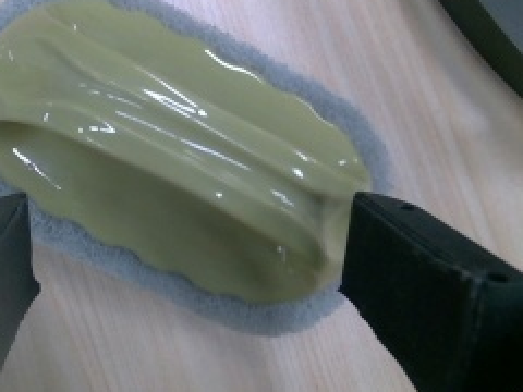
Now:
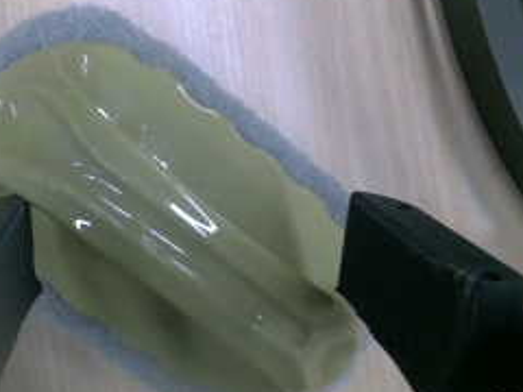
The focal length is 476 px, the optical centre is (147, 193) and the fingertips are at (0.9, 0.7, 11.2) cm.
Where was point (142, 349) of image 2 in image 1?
[173, 269]
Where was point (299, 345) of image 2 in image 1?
[315, 214]
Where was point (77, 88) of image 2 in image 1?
[66, 28]
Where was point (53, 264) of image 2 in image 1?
[74, 203]
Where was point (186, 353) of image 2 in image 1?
[218, 260]
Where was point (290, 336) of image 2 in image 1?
[306, 208]
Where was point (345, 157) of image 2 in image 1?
[328, 71]
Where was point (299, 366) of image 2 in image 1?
[317, 238]
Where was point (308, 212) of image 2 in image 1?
[298, 113]
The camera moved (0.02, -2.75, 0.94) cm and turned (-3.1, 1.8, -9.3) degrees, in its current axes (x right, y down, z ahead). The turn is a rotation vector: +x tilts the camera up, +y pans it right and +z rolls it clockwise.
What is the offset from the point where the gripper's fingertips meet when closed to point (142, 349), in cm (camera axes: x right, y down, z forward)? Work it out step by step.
Same point in image 1: (173, 269)
Lens distortion: small
Without the rotation = (173, 269) rotated by (3.1, -1.8, 9.3) degrees = (148, 245)
Shift in y = 245 − 349 = -104 px
Pixels from centre = 245 − 193 = 52 px
Depth = (focal length × move down − pixels from centre × move ahead) ÷ shift = (476 × (-2.75) − 52 × 0.94) ÷ (-104) = (-1309 − 48.88) ÷ (-104) = -1357.88 ÷ (-104) = 13.1 cm
Right of the camera = (x − centre x) × depth ÷ focal length = (142 − 147) × 13.1 ÷ 476 = -0.1 cm
Down from the camera = (y − centre y) × depth ÷ focal length = (349 − 193) × 13.1 ÷ 476 = 4.3 cm
From the fingertips = (right, down, depth) − fingertips = (-0.1, 4.3, 13.1) − (0.9, 0.7, 11.2) = (-1.0, 3.6, 1.9) cm
Between the fingers? no
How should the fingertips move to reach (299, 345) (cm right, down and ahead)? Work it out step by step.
Same point in image 1: (315, 214)
Lens distortion: small
Without the rotation = (315, 214) rotated by (3.1, -1.8, 9.3) degrees = (295, 214)
Shift in y = 214 − 345 = -131 px
Pixels from centre = 214 − 193 = 21 px
Depth = (focal length × move down − pixels from centre × move ahead) ÷ shift = (476 × (-2.75) − 21 × 0.94) ÷ (-131) = (-1309 − 19.74) ÷ (-131) = -1328.74 ÷ (-131) = 10.1 cm
Right of the camera = (x − centre x) × depth ÷ focal length = (299 − 147) × 10.1 ÷ 476 = 3.2 cm
Down from the camera = (y − centre y) × depth ÷ focal length = (345 − 193) × 10.1 ÷ 476 = 3.2 cm
From the fingertips = (right, down, depth) − fingertips = (3.2, 3.2, 10.1) − (0.9, 0.7, 11.2) = (2.3, 2.5, -1.1) cm
Between the fingers? no
